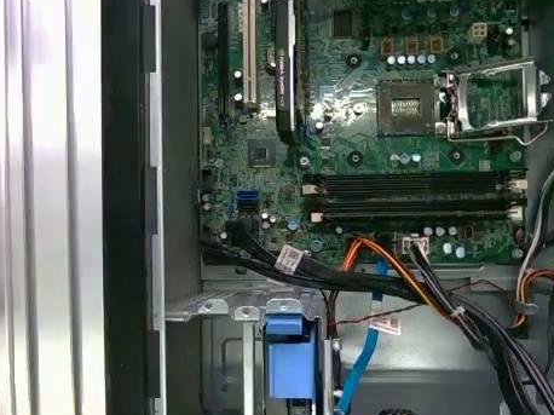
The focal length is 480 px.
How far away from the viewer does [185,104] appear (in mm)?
349

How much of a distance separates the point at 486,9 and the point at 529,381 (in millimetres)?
270

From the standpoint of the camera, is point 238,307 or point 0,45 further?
point 0,45

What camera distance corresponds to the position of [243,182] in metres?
0.378

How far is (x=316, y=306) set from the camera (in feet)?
0.879

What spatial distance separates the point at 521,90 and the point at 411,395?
24.7 cm

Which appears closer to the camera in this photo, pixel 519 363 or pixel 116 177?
pixel 116 177

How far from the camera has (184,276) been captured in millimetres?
323

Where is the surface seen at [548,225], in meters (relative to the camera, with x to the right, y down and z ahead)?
(0.206, 0.014, 0.358)

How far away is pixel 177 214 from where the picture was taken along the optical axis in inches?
12.47

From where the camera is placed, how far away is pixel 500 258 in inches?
13.93

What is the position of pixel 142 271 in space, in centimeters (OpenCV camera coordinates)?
(-6.2, 3.0, 22.0)

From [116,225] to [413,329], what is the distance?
0.831ft

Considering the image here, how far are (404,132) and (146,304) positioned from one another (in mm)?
237

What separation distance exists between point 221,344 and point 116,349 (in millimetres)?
176

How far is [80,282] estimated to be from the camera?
40.5cm

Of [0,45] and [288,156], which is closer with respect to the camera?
[288,156]

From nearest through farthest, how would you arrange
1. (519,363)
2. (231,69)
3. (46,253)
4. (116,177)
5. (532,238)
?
(116,177)
(519,363)
(532,238)
(231,69)
(46,253)

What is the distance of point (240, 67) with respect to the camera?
38.1 centimetres

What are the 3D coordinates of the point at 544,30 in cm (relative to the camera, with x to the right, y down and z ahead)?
(19.1, -12.6, 34.6)

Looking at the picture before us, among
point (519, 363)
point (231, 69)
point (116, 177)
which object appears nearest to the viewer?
point (116, 177)

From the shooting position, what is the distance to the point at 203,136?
0.384 m

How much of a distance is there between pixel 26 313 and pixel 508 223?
0.401 meters
